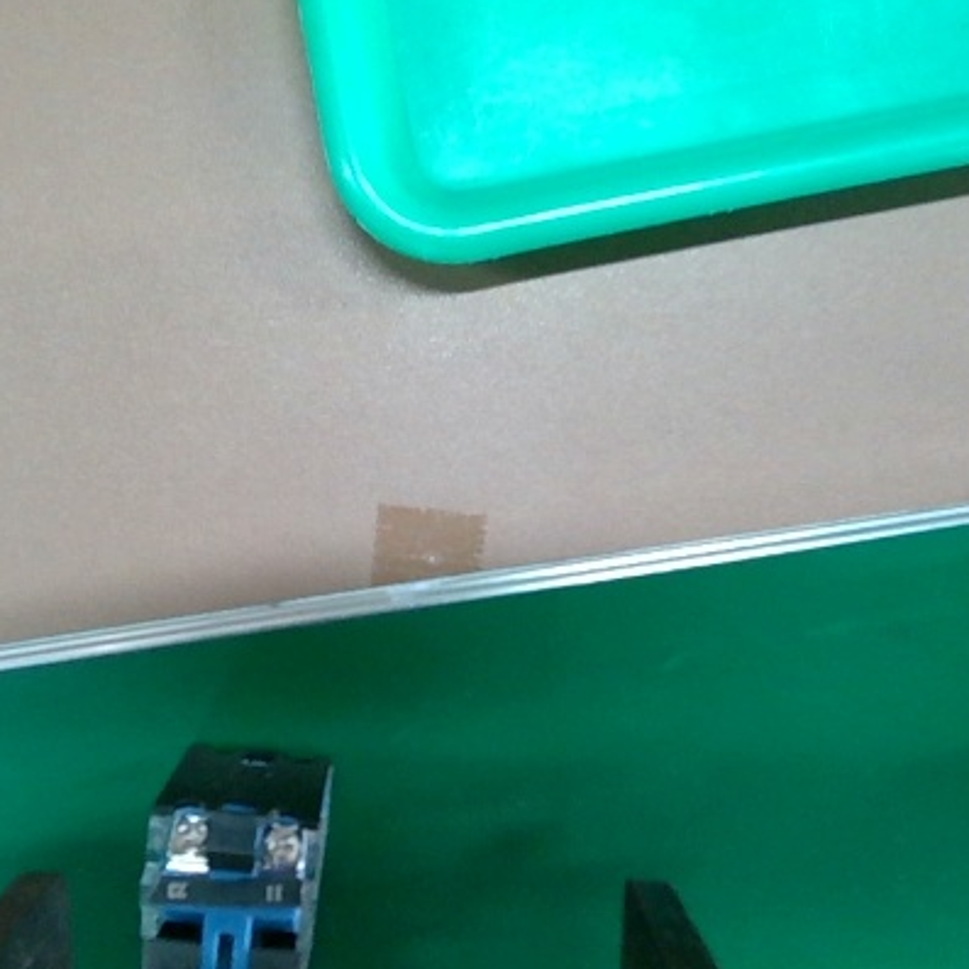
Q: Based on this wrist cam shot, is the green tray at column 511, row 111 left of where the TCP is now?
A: no
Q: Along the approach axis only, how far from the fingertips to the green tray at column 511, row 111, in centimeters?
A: ~9.6 cm
